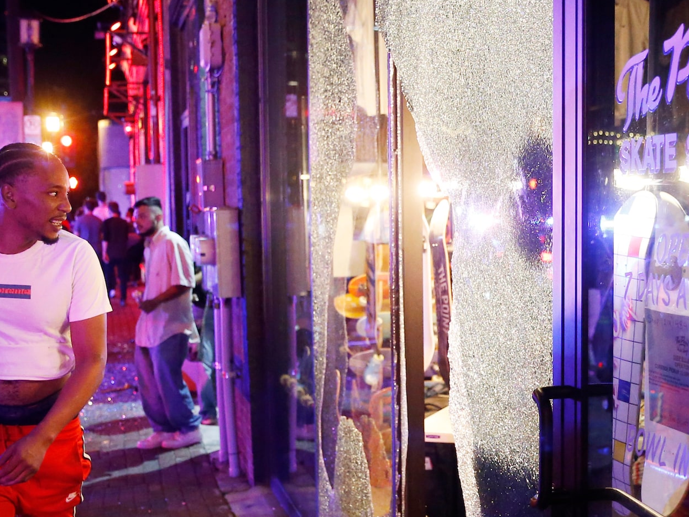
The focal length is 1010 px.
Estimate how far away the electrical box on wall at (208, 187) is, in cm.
769.1
